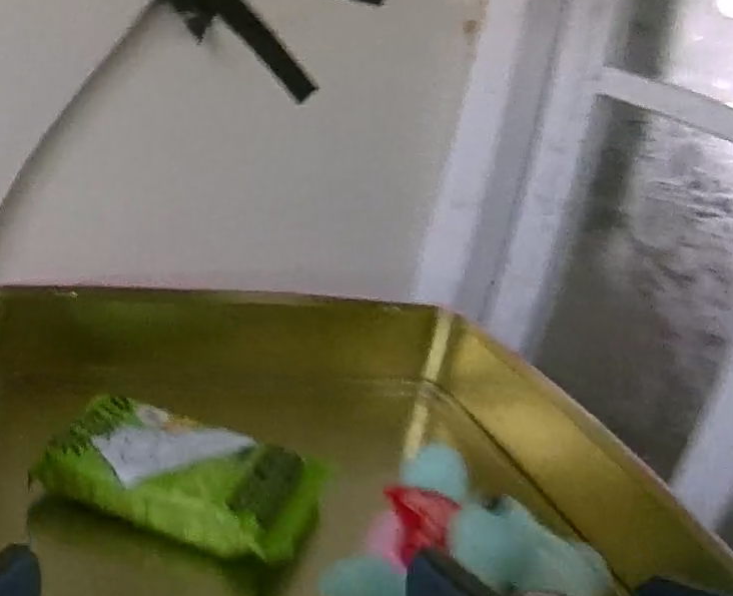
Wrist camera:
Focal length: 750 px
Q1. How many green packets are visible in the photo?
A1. There is one green packet visible.

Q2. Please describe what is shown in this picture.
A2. The picture shows a gold-coloured metal container holding a green packet and a light-blue soft toy with a red part, set beside a pale wall and a white-framed glass pane.

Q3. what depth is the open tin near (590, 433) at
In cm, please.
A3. 37.9cm

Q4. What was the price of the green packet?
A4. The photo cannot show that.

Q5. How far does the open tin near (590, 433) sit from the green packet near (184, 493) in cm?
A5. 21.1cm

